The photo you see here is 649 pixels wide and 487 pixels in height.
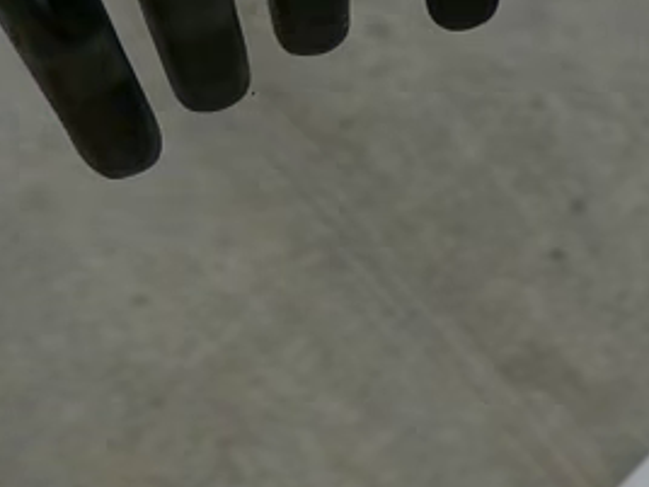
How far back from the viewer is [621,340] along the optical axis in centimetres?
66.7

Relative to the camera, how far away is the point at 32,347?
640mm

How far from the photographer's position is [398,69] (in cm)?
69.0

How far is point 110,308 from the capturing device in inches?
25.50

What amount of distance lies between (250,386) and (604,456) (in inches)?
10.01

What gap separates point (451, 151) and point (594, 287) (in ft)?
0.464

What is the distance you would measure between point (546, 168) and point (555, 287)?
8.7 centimetres

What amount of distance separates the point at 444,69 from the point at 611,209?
6.18 inches

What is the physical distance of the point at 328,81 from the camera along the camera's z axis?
68.5cm

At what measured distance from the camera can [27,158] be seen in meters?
0.661

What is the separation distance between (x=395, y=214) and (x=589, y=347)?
0.552 ft

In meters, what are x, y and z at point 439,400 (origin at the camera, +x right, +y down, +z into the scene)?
(0.079, 0.109, 0.652)

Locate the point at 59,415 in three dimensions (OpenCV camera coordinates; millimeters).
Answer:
(-168, 111, 634)

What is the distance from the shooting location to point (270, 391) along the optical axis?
64.5 cm

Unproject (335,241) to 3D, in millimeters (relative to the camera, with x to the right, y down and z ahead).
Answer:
(9, -1, 666)

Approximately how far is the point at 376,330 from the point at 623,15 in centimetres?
30.2

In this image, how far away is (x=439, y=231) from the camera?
2.206 feet

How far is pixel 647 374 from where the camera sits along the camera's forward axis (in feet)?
2.181
